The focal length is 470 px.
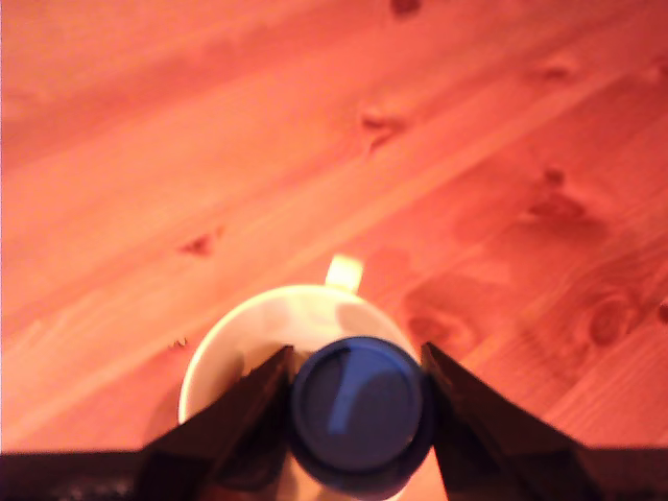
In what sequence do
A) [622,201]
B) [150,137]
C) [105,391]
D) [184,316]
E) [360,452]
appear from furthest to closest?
[622,201], [150,137], [184,316], [105,391], [360,452]

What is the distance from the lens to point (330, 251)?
275 millimetres

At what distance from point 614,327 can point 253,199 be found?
0.226 meters

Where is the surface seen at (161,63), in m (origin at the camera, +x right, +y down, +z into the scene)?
(-0.122, -0.133, 0.328)

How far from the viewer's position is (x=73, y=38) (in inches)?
12.91

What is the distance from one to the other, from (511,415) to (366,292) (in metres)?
0.180

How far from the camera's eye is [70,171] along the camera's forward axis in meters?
0.277

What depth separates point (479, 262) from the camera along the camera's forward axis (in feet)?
0.935

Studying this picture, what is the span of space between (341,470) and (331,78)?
29.5cm

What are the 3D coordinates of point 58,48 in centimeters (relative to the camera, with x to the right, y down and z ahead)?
(-18.9, -14.1, 32.2)

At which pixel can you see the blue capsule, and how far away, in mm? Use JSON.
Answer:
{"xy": [358, 414], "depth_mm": 109}

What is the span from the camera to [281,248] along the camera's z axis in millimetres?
271

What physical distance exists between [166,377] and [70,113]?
7.23 inches

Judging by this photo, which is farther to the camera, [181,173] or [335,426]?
[181,173]

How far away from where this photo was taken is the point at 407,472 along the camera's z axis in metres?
0.104

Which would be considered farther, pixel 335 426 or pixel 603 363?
pixel 603 363

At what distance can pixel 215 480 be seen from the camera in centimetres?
7.2

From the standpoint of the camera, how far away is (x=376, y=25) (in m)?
0.376
